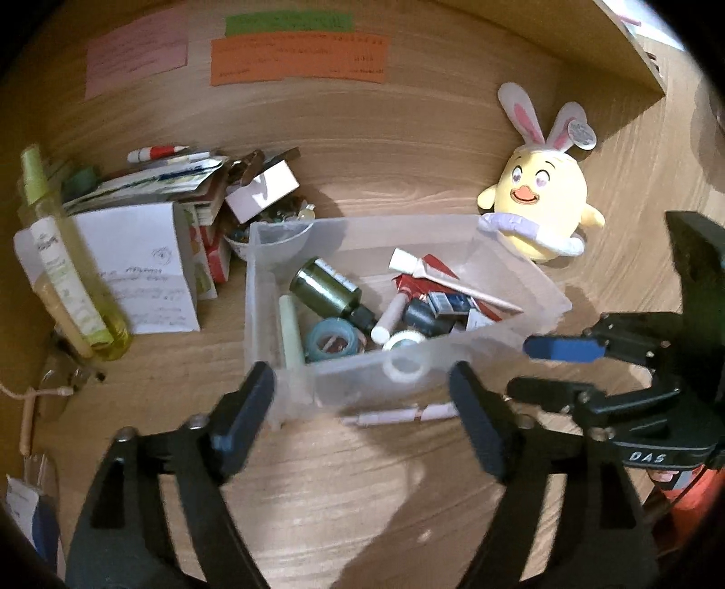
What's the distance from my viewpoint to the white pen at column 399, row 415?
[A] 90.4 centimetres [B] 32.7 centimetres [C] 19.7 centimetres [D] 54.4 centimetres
C
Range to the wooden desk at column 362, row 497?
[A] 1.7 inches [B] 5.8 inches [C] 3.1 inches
B
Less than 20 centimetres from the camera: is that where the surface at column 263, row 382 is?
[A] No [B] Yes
B
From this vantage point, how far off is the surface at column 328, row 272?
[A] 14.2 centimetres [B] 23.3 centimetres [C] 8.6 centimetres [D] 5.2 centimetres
B
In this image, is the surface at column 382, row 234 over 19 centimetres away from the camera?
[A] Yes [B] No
A
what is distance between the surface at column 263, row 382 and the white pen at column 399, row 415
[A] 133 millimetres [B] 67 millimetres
A
